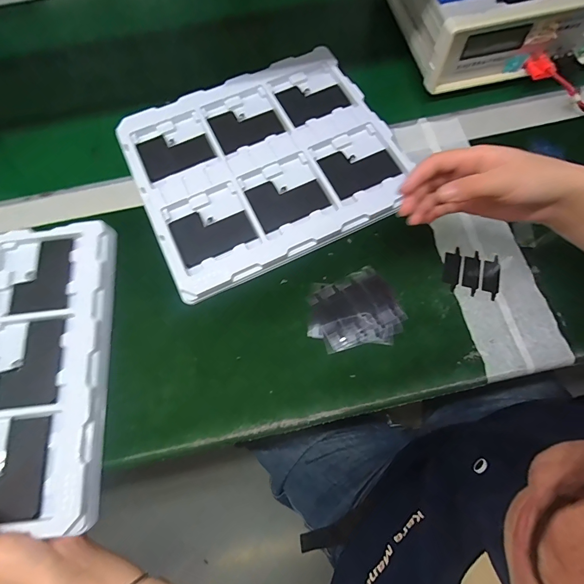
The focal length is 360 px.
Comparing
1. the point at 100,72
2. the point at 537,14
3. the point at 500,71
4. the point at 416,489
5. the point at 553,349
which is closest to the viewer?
the point at 416,489

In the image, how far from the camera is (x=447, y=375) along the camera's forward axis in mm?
367

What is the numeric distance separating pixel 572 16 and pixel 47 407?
28.46 inches

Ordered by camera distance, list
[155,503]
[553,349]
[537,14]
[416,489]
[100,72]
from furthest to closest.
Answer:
[155,503], [100,72], [537,14], [553,349], [416,489]

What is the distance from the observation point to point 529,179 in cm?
27.7

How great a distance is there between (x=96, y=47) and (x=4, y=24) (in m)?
0.178

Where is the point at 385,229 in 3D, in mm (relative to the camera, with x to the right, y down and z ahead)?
(112, -76, 428)

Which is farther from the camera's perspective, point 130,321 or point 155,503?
point 155,503

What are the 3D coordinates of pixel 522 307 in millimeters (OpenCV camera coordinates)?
(254, 17, 392)

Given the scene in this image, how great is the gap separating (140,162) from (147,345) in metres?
0.238

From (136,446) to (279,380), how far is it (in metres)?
0.156

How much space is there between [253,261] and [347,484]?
374 millimetres

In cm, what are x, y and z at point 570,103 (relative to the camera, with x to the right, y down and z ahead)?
(36.1, -24.4, 46.1)

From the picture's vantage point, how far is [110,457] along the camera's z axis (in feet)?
1.171

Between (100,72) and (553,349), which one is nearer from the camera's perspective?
(553,349)

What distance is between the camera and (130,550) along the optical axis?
0.868 m

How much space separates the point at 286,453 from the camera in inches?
22.76

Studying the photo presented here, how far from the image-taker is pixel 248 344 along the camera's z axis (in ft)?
1.280

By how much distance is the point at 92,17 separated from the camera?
60.6 cm

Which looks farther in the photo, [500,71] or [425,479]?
[500,71]

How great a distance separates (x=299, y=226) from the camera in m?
0.419

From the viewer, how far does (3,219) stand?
443 millimetres

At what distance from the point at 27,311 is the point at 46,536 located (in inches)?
8.75
